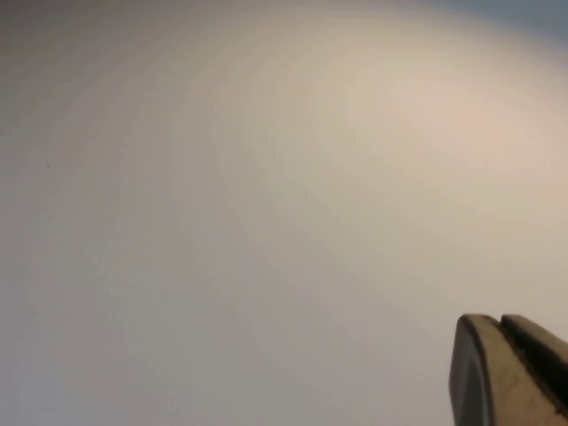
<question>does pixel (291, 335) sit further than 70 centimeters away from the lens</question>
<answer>No</answer>
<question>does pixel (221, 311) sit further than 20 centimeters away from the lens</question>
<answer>Yes</answer>
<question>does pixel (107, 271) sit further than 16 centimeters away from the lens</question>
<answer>Yes</answer>
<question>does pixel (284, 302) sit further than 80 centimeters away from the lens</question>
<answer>No</answer>
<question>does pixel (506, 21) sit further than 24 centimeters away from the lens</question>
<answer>Yes</answer>
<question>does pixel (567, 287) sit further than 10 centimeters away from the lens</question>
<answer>Yes</answer>
